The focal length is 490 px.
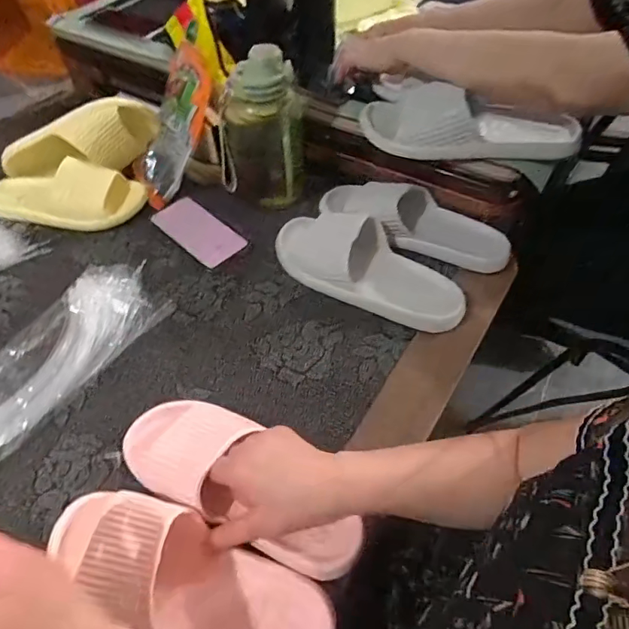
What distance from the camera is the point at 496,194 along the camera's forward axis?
2.244ft

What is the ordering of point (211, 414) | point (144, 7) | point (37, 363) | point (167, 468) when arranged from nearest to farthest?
point (167, 468)
point (211, 414)
point (37, 363)
point (144, 7)

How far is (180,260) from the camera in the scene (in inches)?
27.61

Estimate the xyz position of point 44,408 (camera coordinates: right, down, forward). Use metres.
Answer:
(-0.303, 0.106, 0.553)

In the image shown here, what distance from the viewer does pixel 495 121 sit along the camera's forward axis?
652mm

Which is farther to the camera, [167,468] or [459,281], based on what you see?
[459,281]

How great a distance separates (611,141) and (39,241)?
0.807 m

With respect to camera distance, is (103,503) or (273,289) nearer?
(103,503)

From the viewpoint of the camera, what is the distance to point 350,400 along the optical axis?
1.863 feet

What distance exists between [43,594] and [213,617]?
0.149 meters

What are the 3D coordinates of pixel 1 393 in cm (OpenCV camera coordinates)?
(-35.4, 8.9, 55.8)

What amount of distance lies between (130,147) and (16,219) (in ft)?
0.678

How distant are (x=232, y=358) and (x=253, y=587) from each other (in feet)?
0.851

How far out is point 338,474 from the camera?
1.397 feet

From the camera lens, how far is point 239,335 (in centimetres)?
62.3

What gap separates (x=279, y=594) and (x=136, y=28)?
1.118m

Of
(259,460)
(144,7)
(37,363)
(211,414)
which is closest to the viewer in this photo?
(259,460)

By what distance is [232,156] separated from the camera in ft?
2.451

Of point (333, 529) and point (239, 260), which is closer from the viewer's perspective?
point (333, 529)

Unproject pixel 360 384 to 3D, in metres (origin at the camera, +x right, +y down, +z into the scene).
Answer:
(0.053, 0.082, 0.580)

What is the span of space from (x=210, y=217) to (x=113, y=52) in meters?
0.458

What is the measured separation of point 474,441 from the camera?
474mm

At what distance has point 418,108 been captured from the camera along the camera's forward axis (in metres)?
0.684
